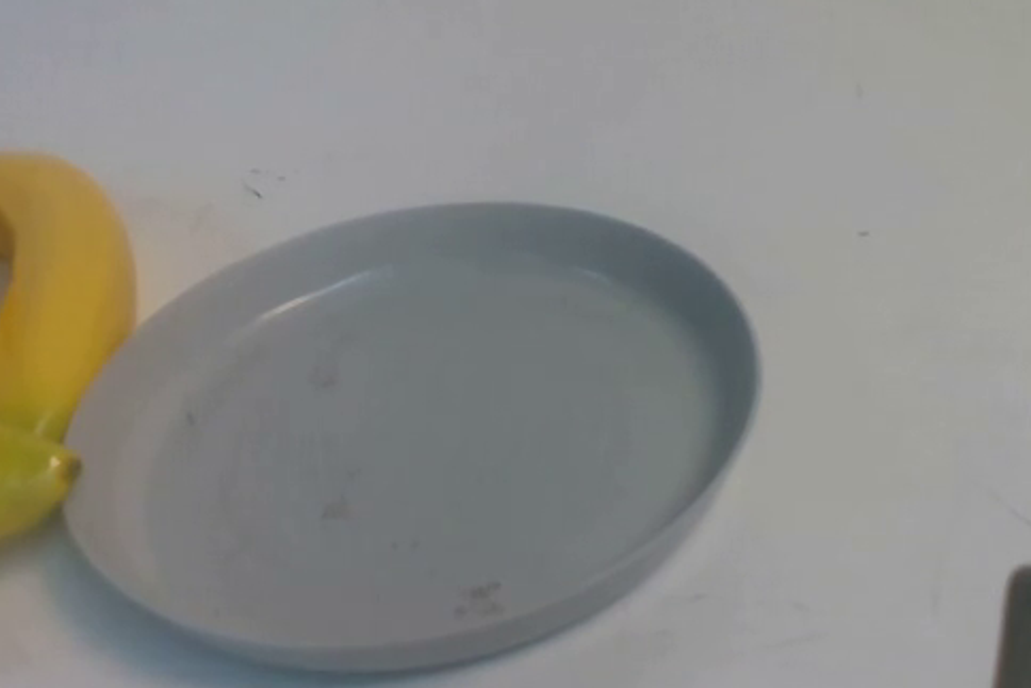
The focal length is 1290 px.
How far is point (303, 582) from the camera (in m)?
0.323
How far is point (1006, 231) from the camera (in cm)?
41.8
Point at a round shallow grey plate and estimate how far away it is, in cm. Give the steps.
Position in the image: (412, 439)
Endpoints: (68, 502), (757, 376)
Apparent span = √((757 − 68)² + (502 − 376)²) = 700 px
Actual span ≈ 18.6 cm
Depth = focal length × actual span ÷ apparent span = 1290 × 18.6 ÷ 700 = 34.3 cm
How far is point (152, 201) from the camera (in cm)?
49.0
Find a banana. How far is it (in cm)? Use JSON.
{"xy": [1, 478], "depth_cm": 32.5}
